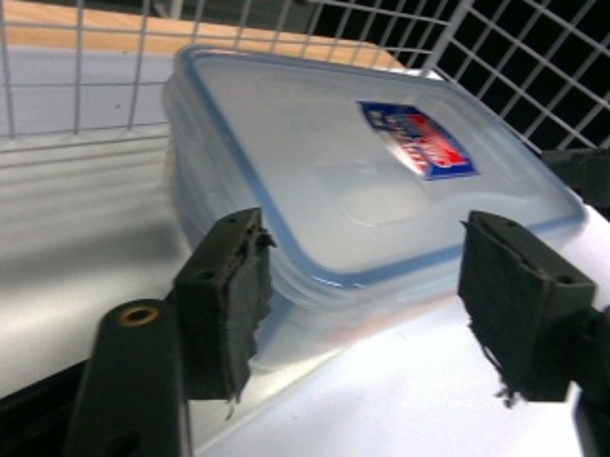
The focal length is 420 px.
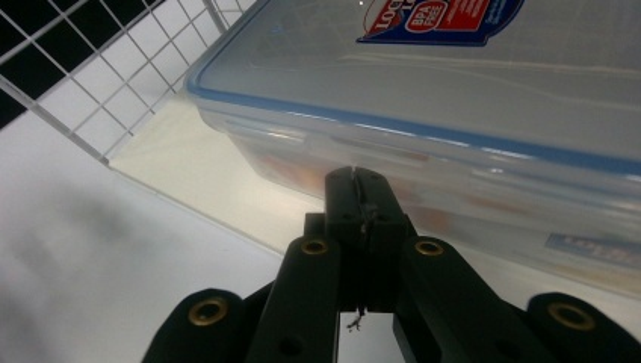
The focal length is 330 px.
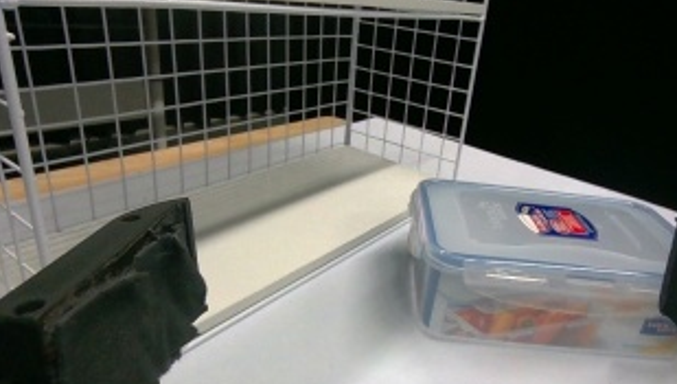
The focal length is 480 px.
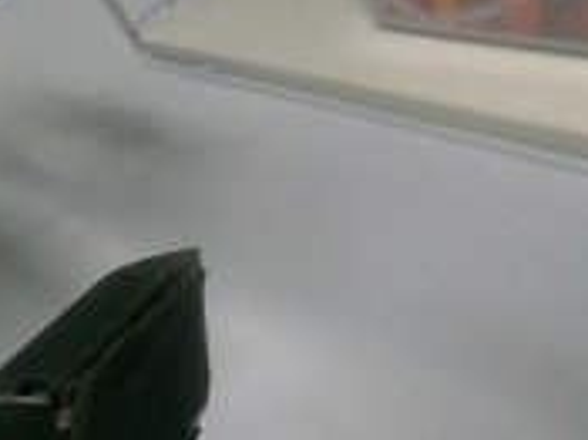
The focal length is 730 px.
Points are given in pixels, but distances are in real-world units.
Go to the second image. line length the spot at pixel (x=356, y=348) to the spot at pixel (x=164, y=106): 0.237 m
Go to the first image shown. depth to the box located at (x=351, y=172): 0.148 m
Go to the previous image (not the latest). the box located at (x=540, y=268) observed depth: 0.265 m
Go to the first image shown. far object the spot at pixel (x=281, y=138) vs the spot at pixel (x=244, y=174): The spot at pixel (x=281, y=138)
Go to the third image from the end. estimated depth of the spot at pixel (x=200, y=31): 0.352 m
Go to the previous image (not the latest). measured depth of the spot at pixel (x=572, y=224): 0.313 m
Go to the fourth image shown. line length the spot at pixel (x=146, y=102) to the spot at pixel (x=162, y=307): 0.284 m
